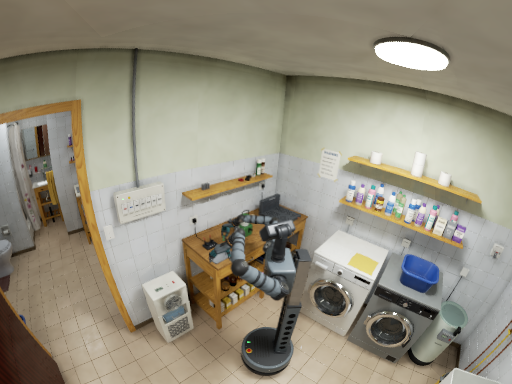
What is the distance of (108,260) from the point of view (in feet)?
4.72

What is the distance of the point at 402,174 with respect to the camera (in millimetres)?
1584

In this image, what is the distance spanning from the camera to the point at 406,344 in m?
1.32

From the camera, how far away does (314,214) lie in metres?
2.52

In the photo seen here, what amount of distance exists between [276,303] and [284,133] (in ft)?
6.36

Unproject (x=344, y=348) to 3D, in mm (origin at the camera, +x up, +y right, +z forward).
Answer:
(-1543, 873, 1766)

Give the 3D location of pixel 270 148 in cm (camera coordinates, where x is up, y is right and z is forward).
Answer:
(48.4, 16.1, 250.8)

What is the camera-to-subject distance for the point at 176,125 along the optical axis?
5.197 feet

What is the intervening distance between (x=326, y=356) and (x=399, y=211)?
149.8 cm

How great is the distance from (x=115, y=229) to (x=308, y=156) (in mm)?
1979

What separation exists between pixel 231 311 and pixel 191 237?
37.38 inches

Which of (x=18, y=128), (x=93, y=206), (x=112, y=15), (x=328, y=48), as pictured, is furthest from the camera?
(x=18, y=128)

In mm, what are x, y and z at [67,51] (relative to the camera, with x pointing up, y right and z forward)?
(814, -1092, 819)

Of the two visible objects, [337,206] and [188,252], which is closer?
[188,252]

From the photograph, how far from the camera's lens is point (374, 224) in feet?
6.73

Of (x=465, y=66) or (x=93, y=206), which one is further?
(x=93, y=206)

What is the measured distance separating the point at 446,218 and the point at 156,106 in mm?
2535

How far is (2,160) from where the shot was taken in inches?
68.67

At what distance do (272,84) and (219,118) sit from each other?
30.44 inches

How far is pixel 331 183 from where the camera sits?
2.29m

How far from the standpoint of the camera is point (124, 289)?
1.60 m

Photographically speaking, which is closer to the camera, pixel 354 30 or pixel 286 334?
pixel 354 30

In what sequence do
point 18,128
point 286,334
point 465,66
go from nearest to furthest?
point 465,66, point 286,334, point 18,128
